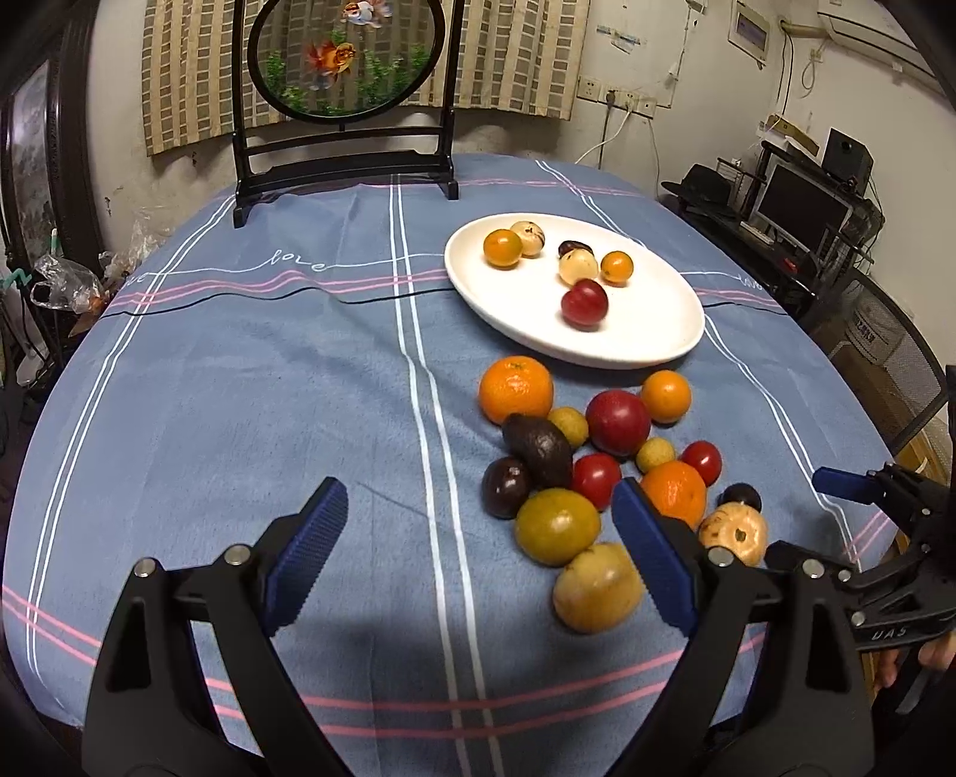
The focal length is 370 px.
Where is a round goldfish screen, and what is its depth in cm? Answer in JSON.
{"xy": [347, 90], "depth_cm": 40.2}
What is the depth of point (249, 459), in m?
0.188
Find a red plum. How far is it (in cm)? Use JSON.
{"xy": [584, 303], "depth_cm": 28.6}
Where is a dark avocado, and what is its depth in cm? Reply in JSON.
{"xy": [538, 450], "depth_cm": 17.9}
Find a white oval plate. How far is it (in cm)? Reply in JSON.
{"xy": [652, 323], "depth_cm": 32.4}
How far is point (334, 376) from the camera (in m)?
0.240
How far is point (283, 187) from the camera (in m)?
0.473
